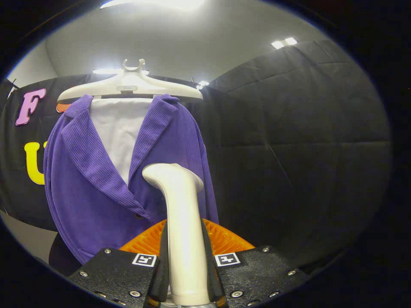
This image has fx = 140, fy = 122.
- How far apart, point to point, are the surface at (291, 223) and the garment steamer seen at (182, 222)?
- Approximately 59.6cm
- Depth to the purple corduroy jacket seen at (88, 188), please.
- Approximately 17.5cm
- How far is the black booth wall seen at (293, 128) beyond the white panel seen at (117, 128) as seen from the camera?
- Approximately 26.4cm
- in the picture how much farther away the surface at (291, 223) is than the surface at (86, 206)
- Approximately 28.2cm
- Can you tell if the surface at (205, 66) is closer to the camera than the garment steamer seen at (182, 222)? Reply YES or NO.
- NO
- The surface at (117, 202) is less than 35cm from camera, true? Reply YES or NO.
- YES
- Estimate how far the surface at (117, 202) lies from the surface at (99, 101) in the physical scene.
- Approximately 23.5cm
